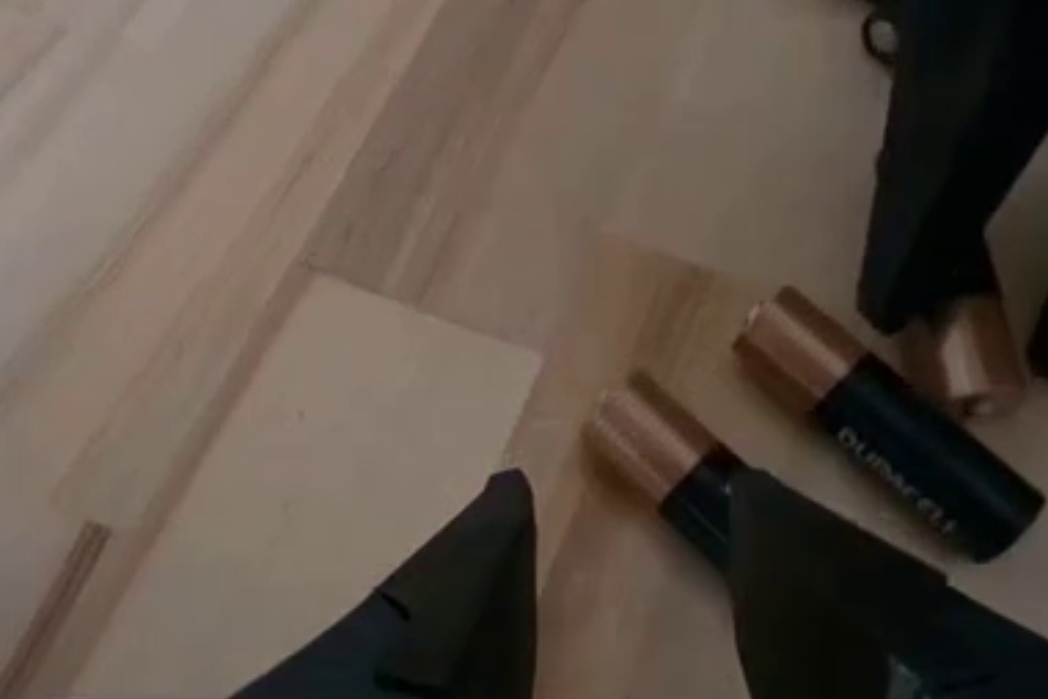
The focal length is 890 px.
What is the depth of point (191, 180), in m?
0.16
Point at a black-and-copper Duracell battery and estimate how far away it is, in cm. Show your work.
Location: (832, 381)
Opposite edges: (754, 314), (1017, 536)
Apparent size = √((1017 − 754)² + (536 − 314)²) = 344 px
Real size ≈ 4.9 cm
Depth = focal length × real size / apparent size = 890 × 4.9 / 344 = 12.7 cm
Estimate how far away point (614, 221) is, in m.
0.16
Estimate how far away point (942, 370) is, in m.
0.14
